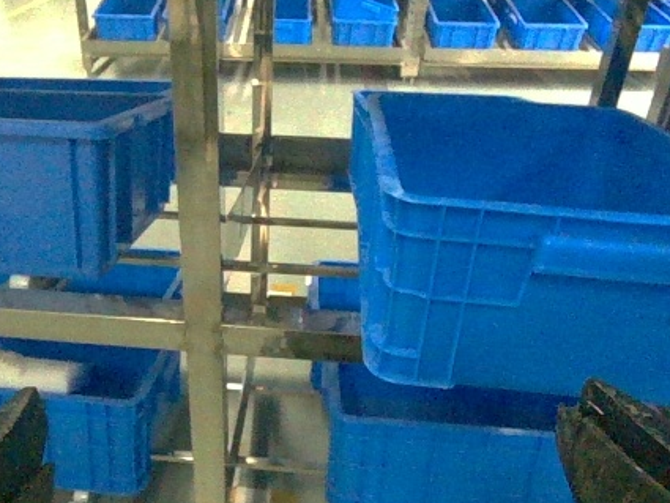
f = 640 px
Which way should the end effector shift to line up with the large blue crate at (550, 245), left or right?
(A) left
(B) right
B
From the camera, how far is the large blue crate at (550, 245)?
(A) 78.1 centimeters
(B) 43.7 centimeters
B
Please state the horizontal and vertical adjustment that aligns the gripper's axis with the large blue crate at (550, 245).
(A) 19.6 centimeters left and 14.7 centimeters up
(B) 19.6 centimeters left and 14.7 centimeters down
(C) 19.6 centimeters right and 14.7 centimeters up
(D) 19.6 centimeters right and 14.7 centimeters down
D
